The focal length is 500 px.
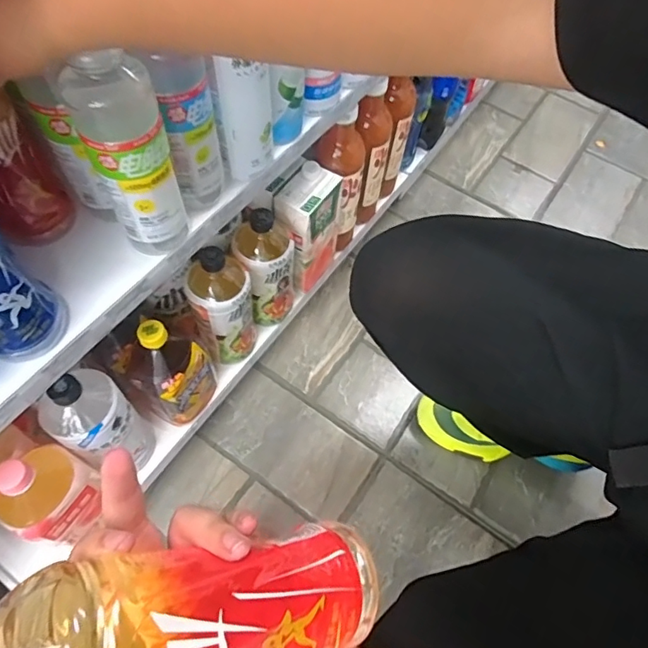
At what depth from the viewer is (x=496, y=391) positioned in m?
0.43

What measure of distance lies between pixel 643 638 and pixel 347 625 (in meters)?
0.24

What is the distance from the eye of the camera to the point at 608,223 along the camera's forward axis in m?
1.09

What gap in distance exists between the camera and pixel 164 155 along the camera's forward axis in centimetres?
40.7

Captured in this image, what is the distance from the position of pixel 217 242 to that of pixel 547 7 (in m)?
0.52

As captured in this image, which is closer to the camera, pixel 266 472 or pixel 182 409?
pixel 182 409

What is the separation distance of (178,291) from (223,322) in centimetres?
7.4

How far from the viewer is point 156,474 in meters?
0.70

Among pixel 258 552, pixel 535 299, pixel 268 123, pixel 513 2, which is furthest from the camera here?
pixel 268 123

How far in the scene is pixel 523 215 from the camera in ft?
3.65

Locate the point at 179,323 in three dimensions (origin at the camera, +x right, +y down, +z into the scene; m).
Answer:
(-0.208, -0.001, 0.714)

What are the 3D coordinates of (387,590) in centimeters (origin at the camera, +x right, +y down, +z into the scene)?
(9.1, 38.1, 70.9)

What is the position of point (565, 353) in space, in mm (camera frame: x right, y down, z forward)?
(199, 24, 408)

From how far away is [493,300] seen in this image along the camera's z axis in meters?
0.41

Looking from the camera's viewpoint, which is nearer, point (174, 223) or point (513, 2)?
point (513, 2)

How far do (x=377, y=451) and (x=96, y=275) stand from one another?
1.705ft

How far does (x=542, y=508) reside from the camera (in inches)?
30.75

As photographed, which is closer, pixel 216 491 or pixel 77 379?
pixel 77 379

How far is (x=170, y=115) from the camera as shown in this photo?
417mm

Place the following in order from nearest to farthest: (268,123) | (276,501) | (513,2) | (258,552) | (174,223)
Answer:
1. (513,2)
2. (258,552)
3. (174,223)
4. (268,123)
5. (276,501)

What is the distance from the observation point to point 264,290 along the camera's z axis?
2.330 ft

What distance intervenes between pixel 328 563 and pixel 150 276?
0.31m

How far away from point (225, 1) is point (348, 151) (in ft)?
1.62
